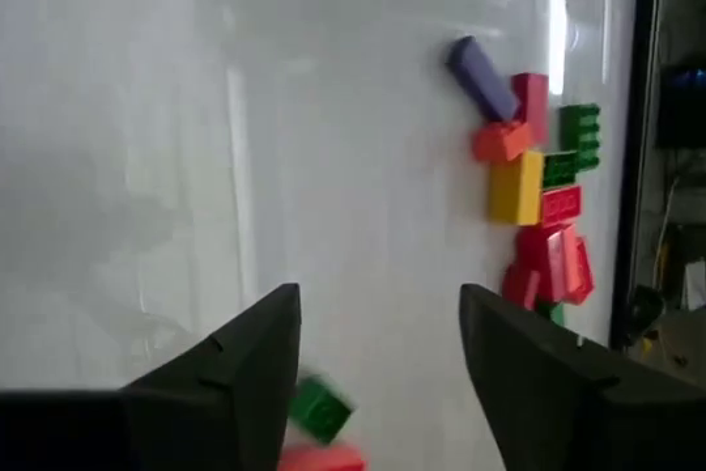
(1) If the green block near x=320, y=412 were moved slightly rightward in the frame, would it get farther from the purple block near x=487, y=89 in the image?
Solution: No
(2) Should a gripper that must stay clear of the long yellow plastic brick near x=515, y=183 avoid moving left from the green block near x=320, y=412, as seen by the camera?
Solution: No
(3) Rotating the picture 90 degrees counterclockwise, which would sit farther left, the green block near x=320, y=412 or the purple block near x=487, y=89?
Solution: The purple block
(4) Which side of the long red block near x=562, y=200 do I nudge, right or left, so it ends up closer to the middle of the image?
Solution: Right
